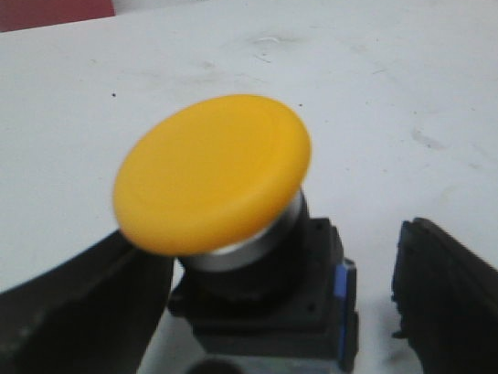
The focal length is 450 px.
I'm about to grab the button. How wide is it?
around 4.1 cm
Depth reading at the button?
around 8.9 cm
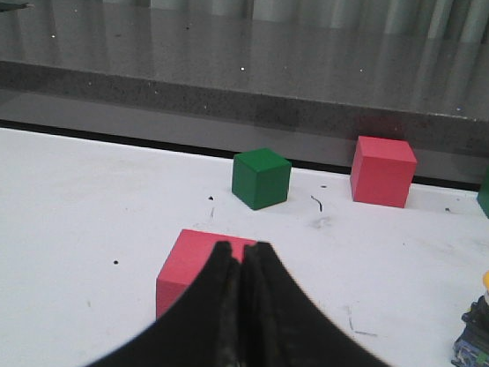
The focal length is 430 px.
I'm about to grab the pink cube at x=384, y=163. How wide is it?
around 6.7 cm
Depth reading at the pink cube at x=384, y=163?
around 48.5 cm
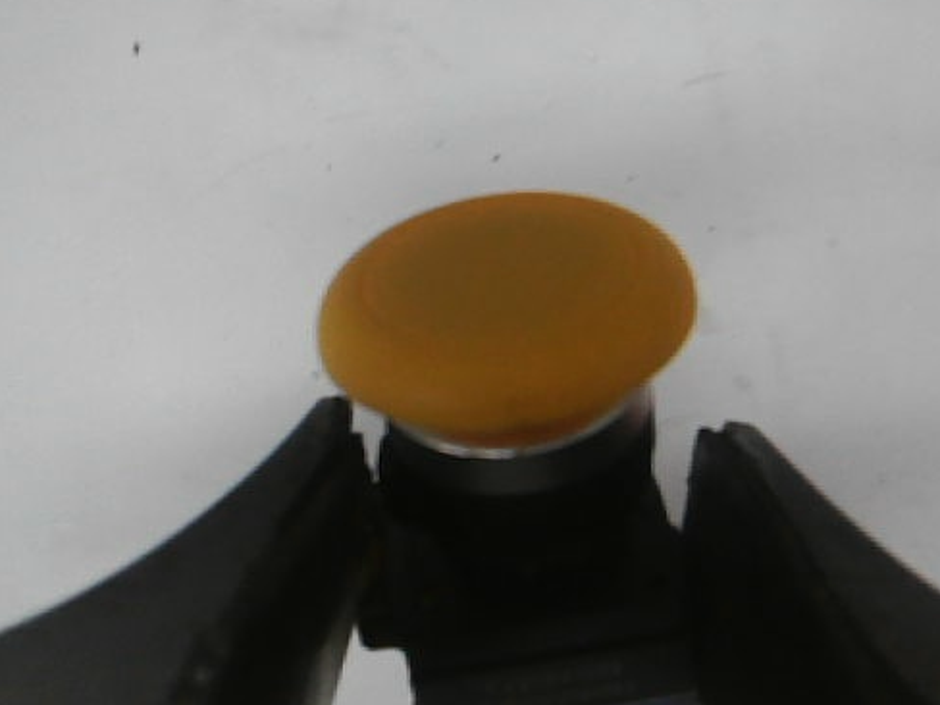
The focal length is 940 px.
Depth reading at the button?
around 10.1 cm
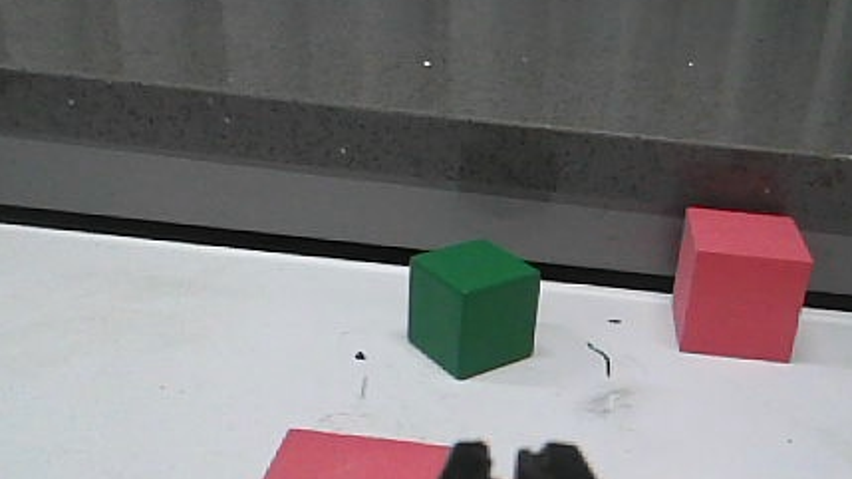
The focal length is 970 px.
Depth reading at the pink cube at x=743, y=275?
around 49.7 cm
